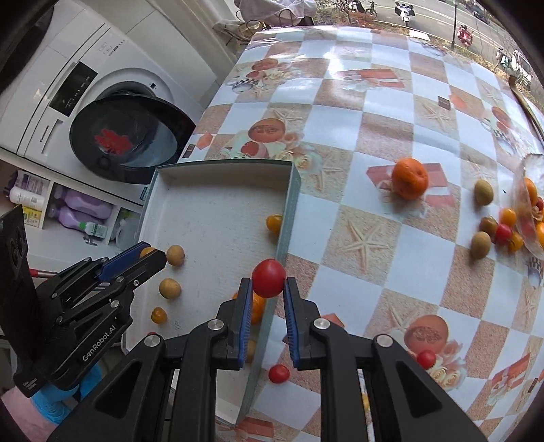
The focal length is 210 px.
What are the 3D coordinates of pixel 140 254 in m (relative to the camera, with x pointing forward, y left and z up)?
(0.168, 0.117, -0.020)

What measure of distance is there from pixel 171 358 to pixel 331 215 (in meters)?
0.18

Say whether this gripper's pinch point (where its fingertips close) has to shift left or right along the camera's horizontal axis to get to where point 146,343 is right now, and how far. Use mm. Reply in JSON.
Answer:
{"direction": "left", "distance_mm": 46}

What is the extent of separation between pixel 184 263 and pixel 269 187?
0.14 m

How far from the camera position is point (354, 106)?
20.9 centimetres

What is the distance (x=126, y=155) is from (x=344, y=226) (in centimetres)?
87.7

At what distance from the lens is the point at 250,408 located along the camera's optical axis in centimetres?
18.2

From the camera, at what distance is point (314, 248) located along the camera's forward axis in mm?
198

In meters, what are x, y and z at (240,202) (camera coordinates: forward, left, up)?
(0.236, 0.031, 0.035)

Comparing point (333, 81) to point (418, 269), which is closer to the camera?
point (418, 269)

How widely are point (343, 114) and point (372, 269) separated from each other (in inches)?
7.14

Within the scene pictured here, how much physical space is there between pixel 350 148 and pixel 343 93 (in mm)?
94

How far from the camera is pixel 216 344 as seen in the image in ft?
0.23

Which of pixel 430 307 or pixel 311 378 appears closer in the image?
pixel 430 307

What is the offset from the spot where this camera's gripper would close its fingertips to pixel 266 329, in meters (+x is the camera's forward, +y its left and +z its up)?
(0.053, 0.001, -0.055)

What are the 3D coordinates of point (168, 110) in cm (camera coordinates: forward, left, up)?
(42.2, 25.0, 30.9)

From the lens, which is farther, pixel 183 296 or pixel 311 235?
pixel 183 296

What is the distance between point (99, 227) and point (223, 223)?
0.87 metres

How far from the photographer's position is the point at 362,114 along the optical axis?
0.668 ft

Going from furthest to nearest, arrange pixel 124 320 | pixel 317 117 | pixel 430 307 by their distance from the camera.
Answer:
pixel 317 117 > pixel 430 307 > pixel 124 320

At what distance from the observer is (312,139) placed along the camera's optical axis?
222 mm

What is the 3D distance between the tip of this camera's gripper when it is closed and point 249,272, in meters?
0.09

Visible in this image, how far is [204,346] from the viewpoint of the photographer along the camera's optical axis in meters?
0.06

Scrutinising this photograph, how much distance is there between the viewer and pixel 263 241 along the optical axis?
21.6 cm

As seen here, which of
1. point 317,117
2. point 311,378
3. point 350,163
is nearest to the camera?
point 311,378

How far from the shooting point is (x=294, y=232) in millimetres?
210

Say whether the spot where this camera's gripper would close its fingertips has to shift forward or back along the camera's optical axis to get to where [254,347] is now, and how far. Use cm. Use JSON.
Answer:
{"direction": "forward", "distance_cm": 4.8}
